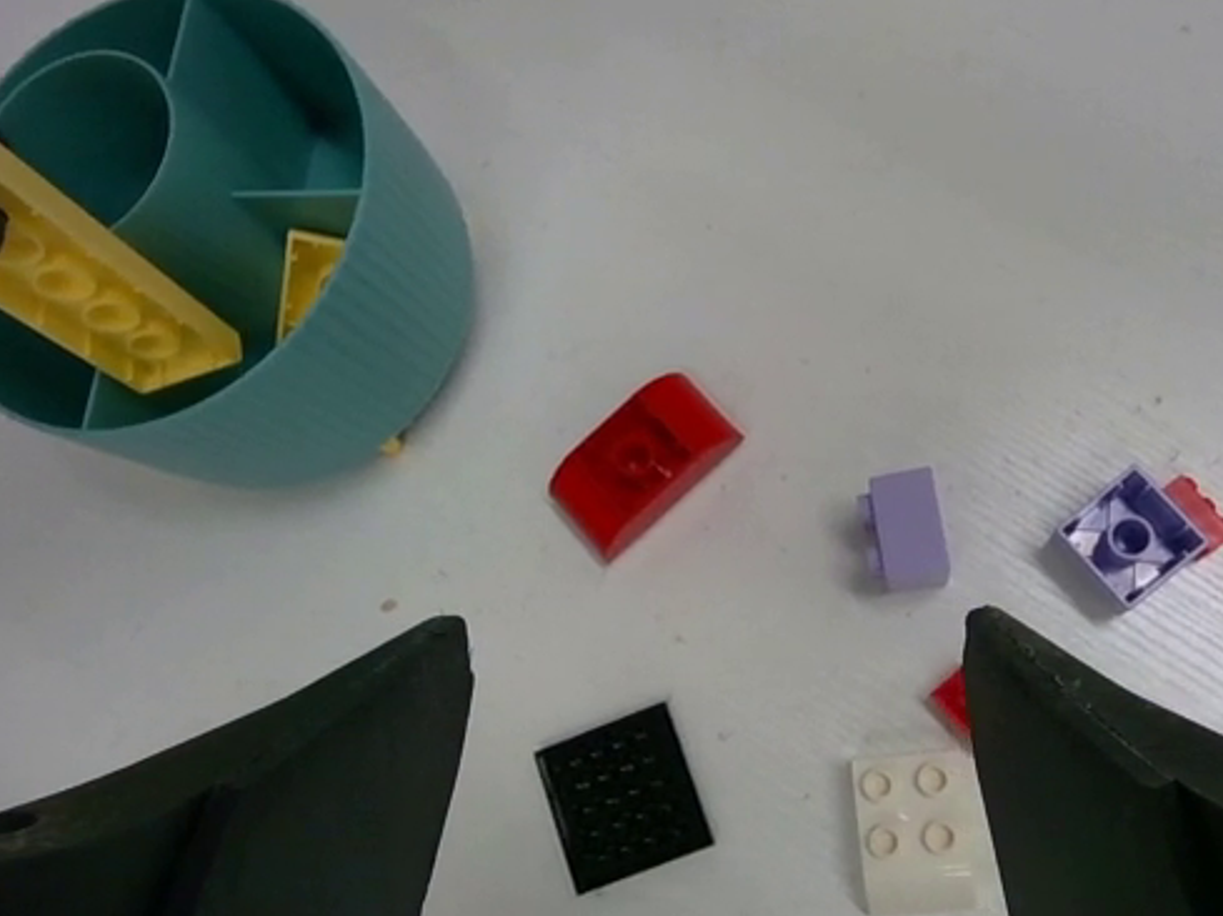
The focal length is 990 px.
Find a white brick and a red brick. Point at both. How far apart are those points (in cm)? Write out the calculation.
White brick: pixel (914, 832), depth ≈ 28.4 cm
Red brick: pixel (1201, 506), depth ≈ 29.3 cm
Gap in the image plane ≈ 12.8 cm
Depth gap = 29.3 - 28.4 = 0.9 cm
Distance = sqrt(gap in the image plane^2 + depth gap^2) = sqrt(12.8^2 + 0.9^2) = 12.8 cm
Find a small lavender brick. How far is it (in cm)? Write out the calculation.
Location: (909, 526)
Edge pixels: (868, 539), (942, 525)
Size in pixels = sqrt((942 - 868)^2 + (539 - 525)^2) = 75 px
True size ≈ 2.2 cm
Depth = focal length * true size / size in pixels = 990 * 2.2 / 75 = 29.0 cm
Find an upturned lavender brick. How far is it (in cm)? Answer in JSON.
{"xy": [1134, 536], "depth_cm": 29.3}
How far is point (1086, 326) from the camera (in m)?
0.328
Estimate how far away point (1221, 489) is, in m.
0.309
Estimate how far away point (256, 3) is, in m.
0.305
